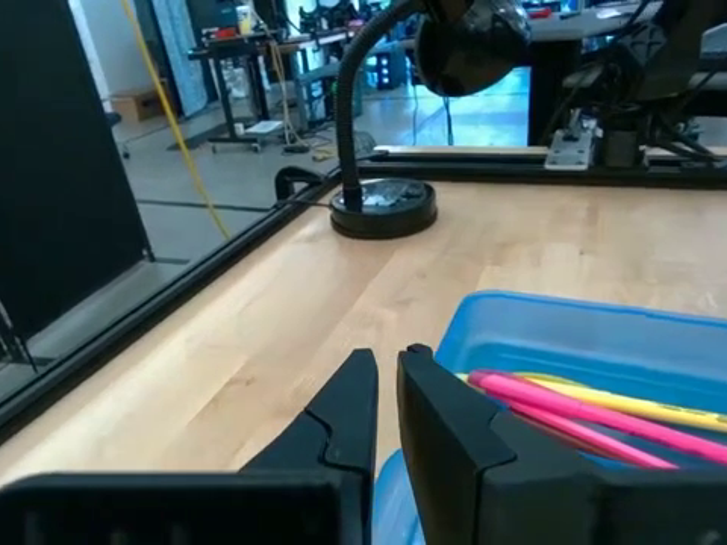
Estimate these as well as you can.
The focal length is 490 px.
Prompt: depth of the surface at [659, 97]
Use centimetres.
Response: ~55.7 cm.

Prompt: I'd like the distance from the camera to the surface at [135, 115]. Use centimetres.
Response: ~501.1 cm.

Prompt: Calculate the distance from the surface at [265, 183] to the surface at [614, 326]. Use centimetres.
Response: ~323.6 cm.

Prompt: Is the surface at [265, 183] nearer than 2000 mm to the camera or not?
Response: No.

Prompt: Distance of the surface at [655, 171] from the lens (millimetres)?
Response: ~584 mm.

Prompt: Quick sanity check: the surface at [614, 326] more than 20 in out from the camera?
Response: No.

